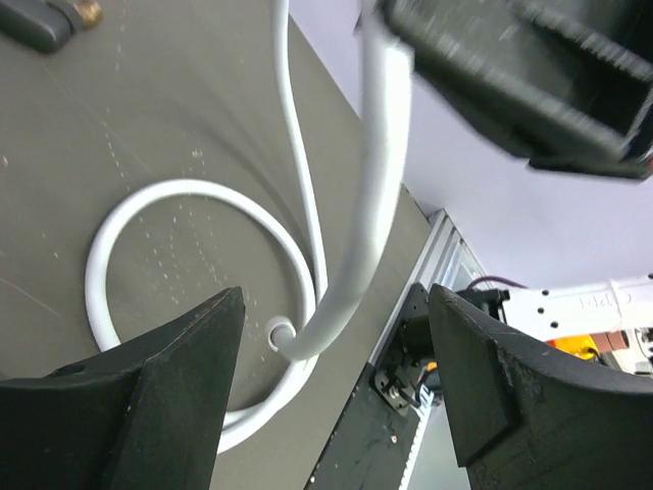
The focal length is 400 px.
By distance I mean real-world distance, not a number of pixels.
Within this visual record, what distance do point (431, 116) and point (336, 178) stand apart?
0.235m

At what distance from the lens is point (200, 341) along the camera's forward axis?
10.6 centimetres

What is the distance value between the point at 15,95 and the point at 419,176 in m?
0.612

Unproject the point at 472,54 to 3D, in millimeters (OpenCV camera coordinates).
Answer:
(38, -51, 106)

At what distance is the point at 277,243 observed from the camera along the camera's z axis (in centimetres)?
45.1

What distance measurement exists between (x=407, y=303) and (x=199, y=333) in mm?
501

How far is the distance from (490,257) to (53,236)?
733mm

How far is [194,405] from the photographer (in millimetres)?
101

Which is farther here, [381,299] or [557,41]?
[381,299]

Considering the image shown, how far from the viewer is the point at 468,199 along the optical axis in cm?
74.7

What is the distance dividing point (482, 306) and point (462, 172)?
34.6 cm

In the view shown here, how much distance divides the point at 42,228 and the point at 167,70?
0.218 m

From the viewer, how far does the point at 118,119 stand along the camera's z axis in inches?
14.32

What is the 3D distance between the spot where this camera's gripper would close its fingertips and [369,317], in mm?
384

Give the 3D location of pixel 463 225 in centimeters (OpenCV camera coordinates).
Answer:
(26.0, -4.0, 78.4)

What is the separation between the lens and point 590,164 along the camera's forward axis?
12.6cm

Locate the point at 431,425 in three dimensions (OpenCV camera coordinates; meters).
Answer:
(0.134, 0.242, 0.534)

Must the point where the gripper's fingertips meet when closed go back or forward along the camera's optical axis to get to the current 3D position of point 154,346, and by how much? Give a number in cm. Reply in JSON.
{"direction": "back", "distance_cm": 5.9}

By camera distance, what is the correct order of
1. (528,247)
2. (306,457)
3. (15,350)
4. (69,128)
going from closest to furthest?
(15,350), (69,128), (306,457), (528,247)

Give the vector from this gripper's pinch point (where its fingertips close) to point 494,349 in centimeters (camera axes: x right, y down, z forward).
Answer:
(3.6, 0.4, -6.0)

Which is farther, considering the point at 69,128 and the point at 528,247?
the point at 528,247

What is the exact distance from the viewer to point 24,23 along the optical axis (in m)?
0.310

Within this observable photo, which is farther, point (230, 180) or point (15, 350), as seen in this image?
point (230, 180)

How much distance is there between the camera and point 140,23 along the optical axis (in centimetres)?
41.6

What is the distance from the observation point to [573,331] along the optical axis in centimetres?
41.9

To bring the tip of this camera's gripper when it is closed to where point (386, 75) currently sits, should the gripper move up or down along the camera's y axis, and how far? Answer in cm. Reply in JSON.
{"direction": "up", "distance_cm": 6.4}

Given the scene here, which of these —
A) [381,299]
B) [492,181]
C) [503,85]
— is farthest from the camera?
[492,181]
